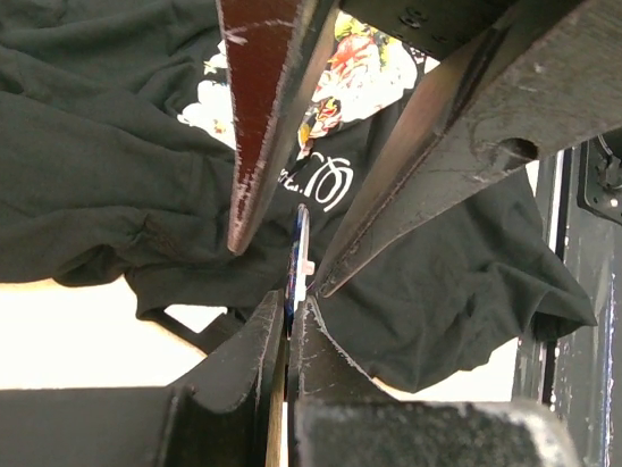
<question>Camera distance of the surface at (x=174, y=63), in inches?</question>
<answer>12.8 in.</answer>
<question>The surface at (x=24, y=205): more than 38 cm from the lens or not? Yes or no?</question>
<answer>no</answer>
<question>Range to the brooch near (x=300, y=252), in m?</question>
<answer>Approximately 0.136 m.</answer>
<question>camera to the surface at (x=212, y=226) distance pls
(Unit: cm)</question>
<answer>Approximately 26.6 cm.</answer>
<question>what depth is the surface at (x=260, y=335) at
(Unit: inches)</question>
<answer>About 4.1 in from the camera.</answer>
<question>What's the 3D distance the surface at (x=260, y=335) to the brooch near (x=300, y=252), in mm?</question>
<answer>Roughly 38 mm in a straight line.</answer>
